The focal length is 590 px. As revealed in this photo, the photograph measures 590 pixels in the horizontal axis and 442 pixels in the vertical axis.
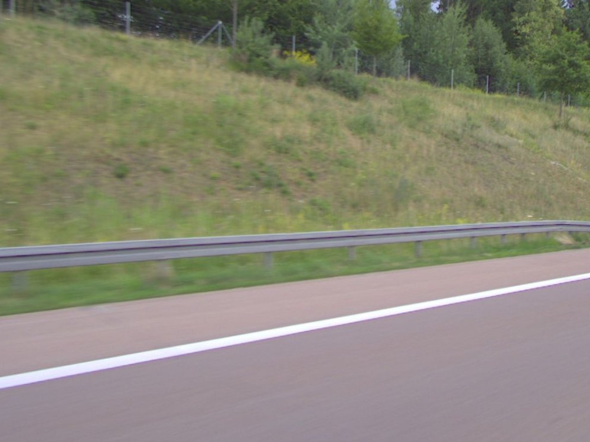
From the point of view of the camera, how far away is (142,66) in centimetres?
2311

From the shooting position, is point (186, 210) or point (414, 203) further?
point (414, 203)

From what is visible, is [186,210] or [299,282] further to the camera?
[186,210]

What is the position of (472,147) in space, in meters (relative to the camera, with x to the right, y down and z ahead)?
(9.20, -3.63, 29.65)

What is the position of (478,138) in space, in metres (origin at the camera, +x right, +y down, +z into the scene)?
(10.10, -4.34, 31.40)

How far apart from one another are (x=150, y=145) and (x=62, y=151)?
2665mm

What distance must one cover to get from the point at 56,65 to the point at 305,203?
9998 mm

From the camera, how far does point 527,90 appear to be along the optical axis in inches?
2310

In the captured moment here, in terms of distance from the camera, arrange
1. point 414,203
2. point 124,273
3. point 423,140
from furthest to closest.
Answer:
1. point 423,140
2. point 414,203
3. point 124,273

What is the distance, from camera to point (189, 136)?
61.8 ft

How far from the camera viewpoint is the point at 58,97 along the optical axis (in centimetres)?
1812

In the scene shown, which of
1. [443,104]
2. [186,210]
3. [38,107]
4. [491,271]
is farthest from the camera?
[443,104]

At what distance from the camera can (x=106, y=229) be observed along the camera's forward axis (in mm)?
12753

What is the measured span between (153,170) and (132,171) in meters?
0.72

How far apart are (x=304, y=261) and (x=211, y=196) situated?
5.38 meters

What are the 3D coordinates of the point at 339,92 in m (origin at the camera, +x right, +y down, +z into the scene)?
(2.36, -6.44, 30.28)

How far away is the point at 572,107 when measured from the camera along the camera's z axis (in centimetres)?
5290

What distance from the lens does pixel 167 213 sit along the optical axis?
1429 cm

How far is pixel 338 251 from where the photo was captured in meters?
11.8

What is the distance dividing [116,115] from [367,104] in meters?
14.9

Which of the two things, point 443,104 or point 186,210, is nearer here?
point 186,210

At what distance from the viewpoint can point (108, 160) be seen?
16.2 m

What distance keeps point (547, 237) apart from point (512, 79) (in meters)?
46.8
